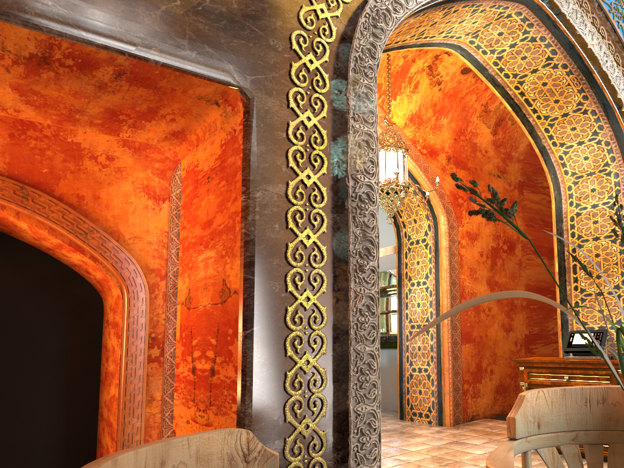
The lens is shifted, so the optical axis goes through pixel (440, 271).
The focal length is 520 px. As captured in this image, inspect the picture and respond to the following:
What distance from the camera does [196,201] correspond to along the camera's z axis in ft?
10.7

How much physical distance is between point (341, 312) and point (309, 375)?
0.39m

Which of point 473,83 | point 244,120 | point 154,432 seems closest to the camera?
point 244,120

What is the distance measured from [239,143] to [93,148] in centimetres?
321

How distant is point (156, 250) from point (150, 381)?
1.32m

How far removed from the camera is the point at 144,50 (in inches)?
95.6

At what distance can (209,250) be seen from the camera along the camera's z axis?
3.03m

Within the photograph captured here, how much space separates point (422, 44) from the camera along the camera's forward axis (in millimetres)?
5108

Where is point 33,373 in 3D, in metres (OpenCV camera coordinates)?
(-4.01, 1.02, 5.18)

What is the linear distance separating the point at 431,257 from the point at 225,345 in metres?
5.54

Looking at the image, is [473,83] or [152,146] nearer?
[152,146]

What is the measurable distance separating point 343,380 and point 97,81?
2.01 metres

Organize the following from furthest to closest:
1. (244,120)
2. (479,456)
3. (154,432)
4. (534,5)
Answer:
(479,456), (154,432), (534,5), (244,120)

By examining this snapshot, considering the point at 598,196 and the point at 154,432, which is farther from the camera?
the point at 598,196

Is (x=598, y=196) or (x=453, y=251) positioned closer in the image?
(x=598, y=196)

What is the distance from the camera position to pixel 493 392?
846 centimetres

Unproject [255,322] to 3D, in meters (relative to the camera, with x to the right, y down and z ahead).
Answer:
(-0.92, 0.26, 2.65)

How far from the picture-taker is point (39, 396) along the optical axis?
204 inches

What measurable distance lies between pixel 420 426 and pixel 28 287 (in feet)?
17.0

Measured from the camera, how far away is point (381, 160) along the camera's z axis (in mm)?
6126

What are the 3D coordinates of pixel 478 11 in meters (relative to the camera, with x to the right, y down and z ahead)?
(0.34, -2.35, 4.70)

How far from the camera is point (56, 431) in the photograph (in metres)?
5.25

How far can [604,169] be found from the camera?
19.7 feet
